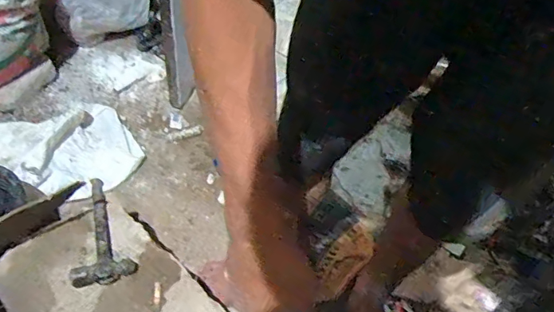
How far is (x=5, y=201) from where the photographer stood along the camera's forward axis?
3.485ft

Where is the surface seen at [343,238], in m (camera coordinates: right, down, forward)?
(0.151, 0.187, 1.110)

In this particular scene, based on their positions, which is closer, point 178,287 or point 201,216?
point 178,287

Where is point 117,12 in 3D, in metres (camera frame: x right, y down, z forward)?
(-0.513, -0.460, 1.436)

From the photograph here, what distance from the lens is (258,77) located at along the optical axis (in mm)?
413

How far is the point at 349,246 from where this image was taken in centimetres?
108.4

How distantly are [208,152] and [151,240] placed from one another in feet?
1.536

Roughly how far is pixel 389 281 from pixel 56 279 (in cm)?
67.1

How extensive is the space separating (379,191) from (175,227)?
52.7 cm

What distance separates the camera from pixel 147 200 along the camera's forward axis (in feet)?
3.724

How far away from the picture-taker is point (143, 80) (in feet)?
4.572

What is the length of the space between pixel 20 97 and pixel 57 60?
192 mm

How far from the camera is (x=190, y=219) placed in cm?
111.8

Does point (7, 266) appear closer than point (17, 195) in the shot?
Yes

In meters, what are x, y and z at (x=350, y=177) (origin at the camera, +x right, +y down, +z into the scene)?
(0.186, 0.053, 1.234)

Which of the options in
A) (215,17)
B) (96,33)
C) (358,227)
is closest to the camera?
(215,17)

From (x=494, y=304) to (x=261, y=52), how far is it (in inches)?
35.60

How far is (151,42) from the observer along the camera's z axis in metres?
1.470

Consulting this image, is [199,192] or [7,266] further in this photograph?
[199,192]

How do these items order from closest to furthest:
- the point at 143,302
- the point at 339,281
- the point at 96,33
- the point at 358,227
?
1. the point at 143,302
2. the point at 339,281
3. the point at 358,227
4. the point at 96,33

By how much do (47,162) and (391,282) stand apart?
2.820 feet

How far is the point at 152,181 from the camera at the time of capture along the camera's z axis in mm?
1166

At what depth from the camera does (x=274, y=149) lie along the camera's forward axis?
429mm
